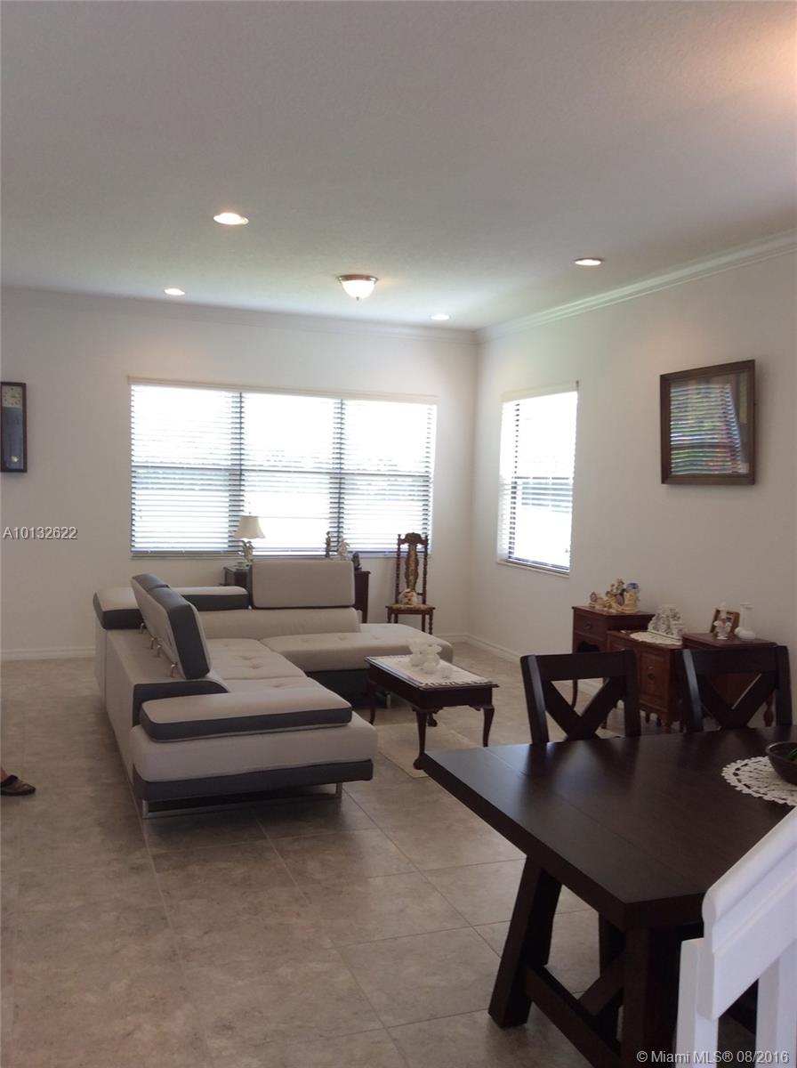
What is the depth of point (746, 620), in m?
5.450
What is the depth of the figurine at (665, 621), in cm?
628.1
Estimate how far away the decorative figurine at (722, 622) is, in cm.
557.6
